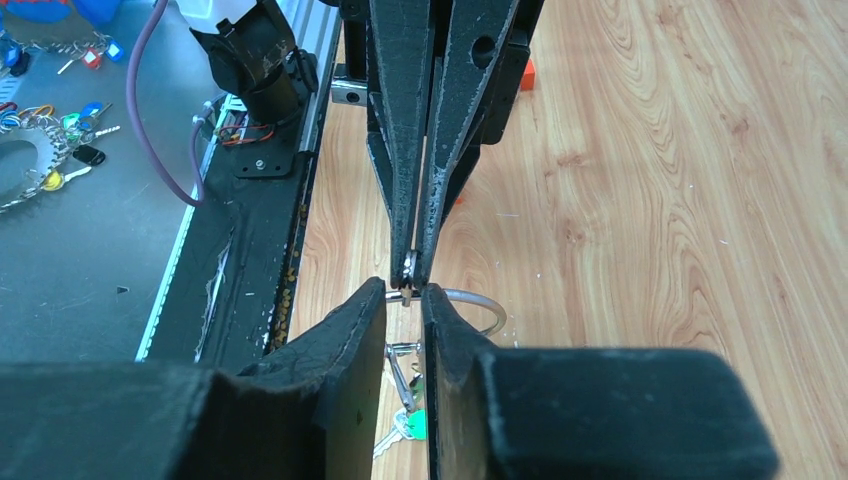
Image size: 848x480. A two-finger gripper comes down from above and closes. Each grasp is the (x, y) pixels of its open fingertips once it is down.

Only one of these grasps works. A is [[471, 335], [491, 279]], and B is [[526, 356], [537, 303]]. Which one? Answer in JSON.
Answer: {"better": "A", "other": "misses"}

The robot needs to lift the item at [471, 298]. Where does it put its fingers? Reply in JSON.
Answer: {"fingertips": [[477, 323], [489, 289]]}

